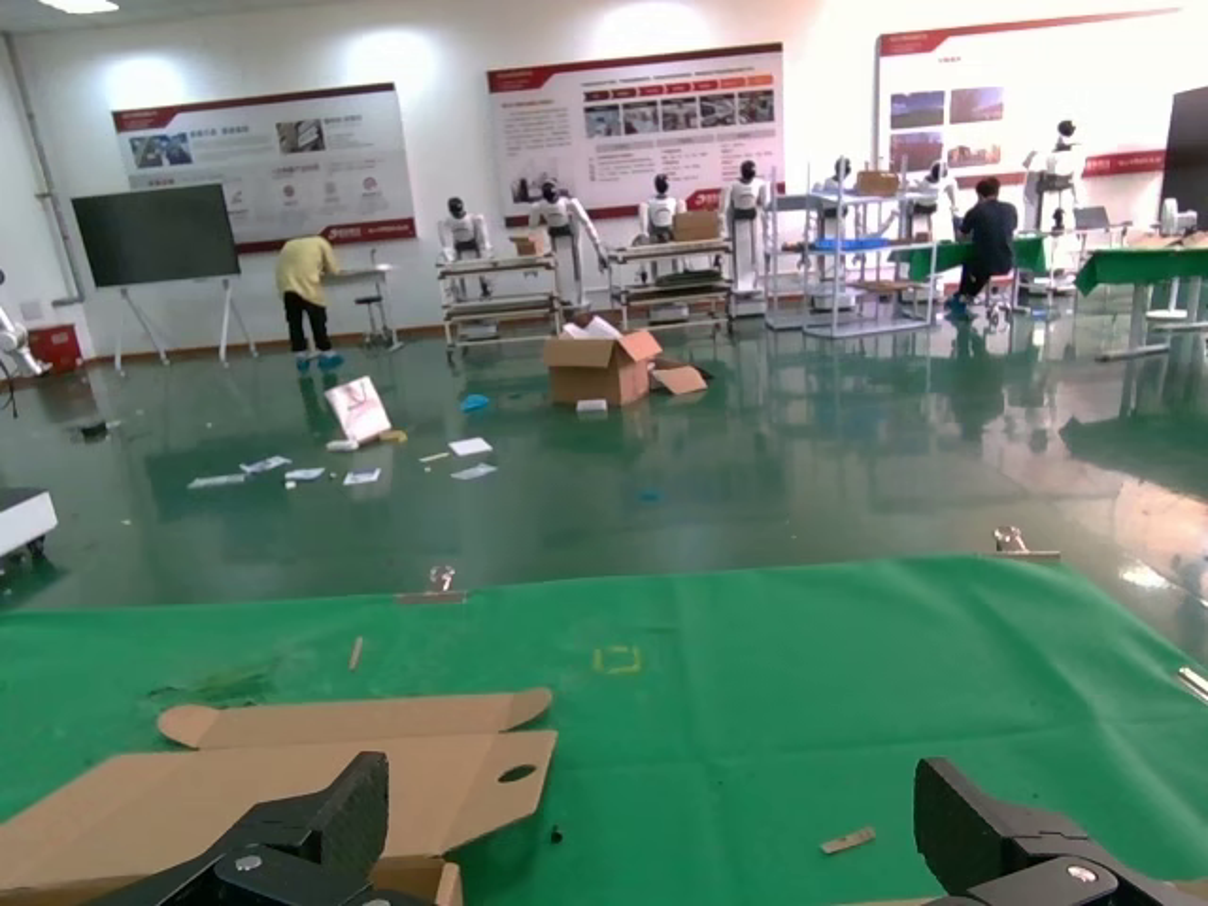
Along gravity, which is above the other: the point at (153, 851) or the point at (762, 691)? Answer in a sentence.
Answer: It's the point at (153, 851).
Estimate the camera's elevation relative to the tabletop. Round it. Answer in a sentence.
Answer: The camera is at 35 centimetres.
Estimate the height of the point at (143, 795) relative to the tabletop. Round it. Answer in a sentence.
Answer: Its height is 2 centimetres.
